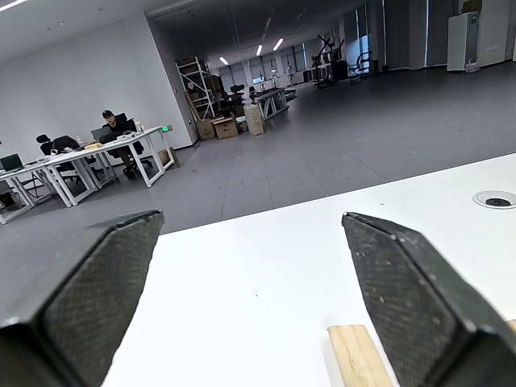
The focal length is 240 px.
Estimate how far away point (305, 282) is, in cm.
33.8
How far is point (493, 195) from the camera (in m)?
0.39
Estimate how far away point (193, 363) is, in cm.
27.8
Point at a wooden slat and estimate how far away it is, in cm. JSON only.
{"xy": [360, 364], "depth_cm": 21.6}
